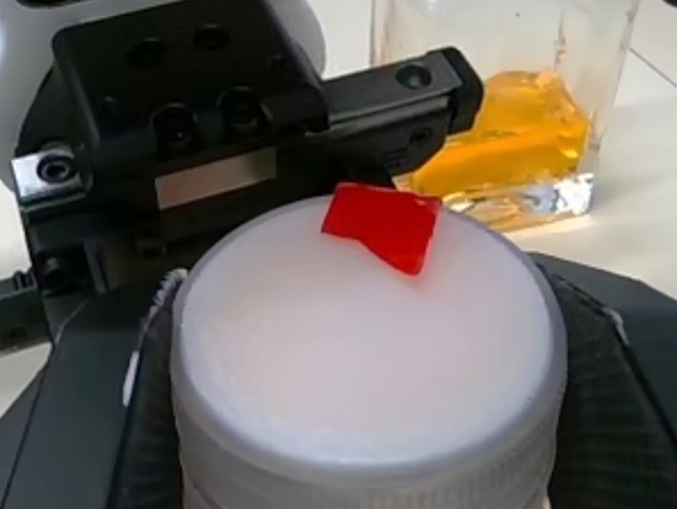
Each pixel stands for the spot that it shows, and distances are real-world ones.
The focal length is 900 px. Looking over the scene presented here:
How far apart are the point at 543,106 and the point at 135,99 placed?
10.93 inches

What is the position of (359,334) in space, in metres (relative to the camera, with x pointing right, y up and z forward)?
(0.002, -0.007, 0.083)

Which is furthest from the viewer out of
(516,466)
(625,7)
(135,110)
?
(625,7)

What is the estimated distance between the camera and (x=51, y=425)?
68 millimetres

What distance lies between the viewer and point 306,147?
0.127m

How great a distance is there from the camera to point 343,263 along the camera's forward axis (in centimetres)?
9.0

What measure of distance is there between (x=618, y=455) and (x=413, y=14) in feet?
0.974

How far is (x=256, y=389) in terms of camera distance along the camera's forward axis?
7.9 centimetres

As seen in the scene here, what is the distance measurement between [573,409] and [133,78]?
7.3 cm

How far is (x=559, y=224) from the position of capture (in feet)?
1.344

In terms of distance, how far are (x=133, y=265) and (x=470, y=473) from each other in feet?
0.225

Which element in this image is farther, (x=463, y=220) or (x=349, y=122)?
(x=349, y=122)

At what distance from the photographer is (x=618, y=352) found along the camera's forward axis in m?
0.075

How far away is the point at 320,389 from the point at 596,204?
365mm

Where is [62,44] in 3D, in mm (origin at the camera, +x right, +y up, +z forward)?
(-39, 30, 124)

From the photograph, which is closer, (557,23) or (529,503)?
(529,503)

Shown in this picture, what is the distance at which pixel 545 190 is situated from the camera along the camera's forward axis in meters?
0.394

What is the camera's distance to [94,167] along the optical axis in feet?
0.376

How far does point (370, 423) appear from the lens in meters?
0.076

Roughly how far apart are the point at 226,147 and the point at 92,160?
0.70 inches

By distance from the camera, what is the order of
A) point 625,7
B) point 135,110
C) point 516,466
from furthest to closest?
point 625,7
point 135,110
point 516,466

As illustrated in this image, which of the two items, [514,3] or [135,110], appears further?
[514,3]

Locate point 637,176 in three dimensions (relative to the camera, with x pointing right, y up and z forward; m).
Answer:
(0.141, 0.037, 0.436)
